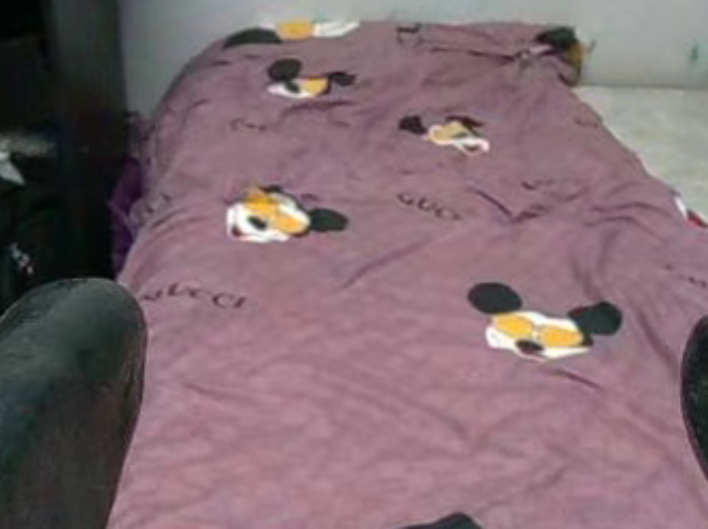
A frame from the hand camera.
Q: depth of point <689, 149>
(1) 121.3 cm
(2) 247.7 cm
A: (1) 121.3 cm
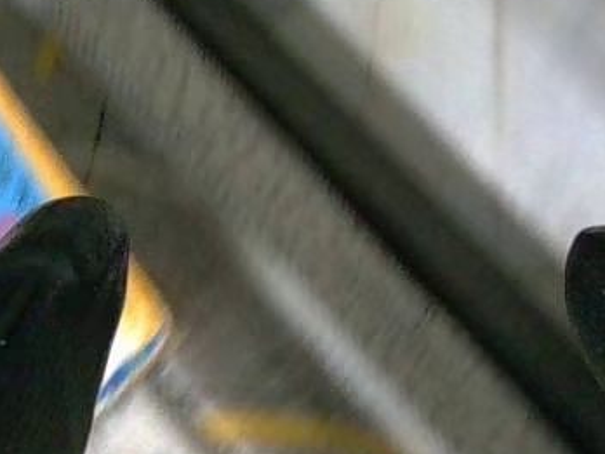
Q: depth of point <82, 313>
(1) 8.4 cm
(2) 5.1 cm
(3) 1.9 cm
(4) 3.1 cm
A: (1) 8.4 cm
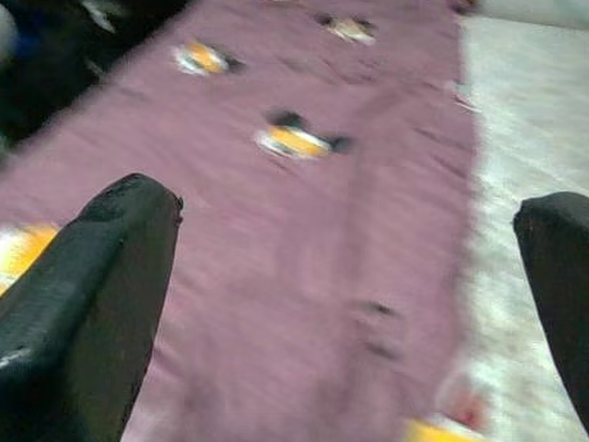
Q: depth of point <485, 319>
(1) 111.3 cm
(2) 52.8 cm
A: (2) 52.8 cm
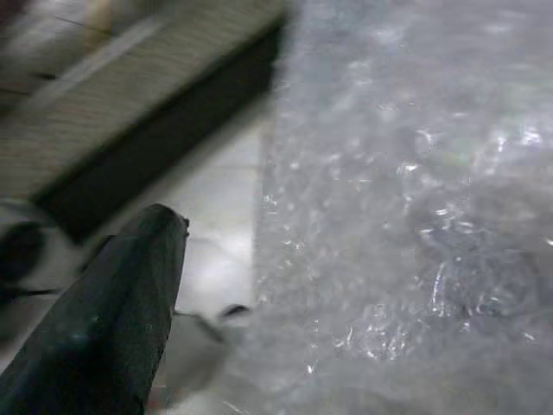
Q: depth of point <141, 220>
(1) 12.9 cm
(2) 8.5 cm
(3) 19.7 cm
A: (2) 8.5 cm
